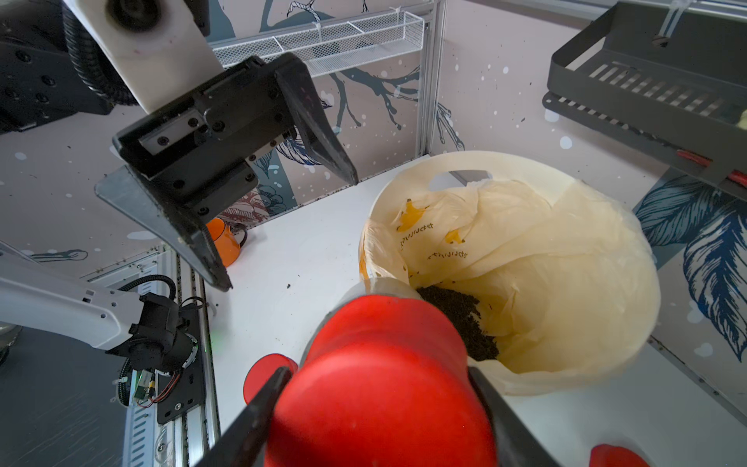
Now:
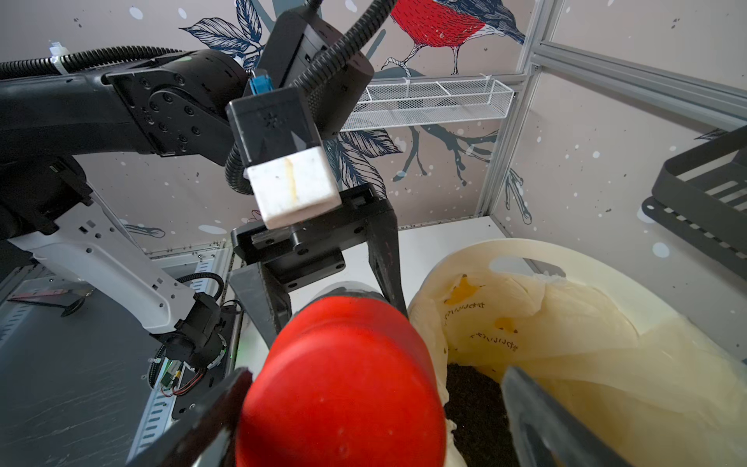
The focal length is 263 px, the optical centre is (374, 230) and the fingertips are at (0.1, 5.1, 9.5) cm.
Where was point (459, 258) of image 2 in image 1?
[400, 184]
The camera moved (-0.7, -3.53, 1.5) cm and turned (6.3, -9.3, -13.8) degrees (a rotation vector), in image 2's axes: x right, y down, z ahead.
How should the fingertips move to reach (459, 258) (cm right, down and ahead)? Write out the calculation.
Match in image 1: (400, 184)
Lens distortion: small, but non-square pixels can throw off triangulation
Depth by eye ≈ 31.3 cm
Right of the camera ≈ 10.1 cm
Down from the camera ≈ 3.1 cm
Offset = (right, down, depth) - fingertips = (10.1, 3.1, 31.3) - (0.1, 5.1, 9.5) = (10.0, -2.0, 21.8) cm
Would closing now pinch that exact spot? no
